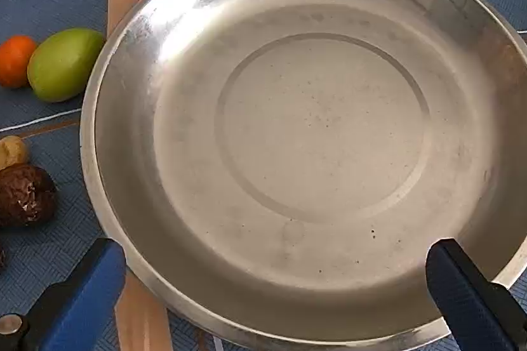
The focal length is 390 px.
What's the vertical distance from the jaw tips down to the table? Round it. approx. 4 centimeters
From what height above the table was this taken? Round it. approx. 17 centimeters
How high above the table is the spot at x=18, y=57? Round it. approx. 2 centimeters
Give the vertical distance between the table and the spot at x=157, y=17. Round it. approx. 2 centimeters
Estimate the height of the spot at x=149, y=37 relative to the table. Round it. approx. 2 centimeters
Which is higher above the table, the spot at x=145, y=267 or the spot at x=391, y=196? the spot at x=145, y=267
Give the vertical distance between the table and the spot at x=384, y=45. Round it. approx. 0 centimeters
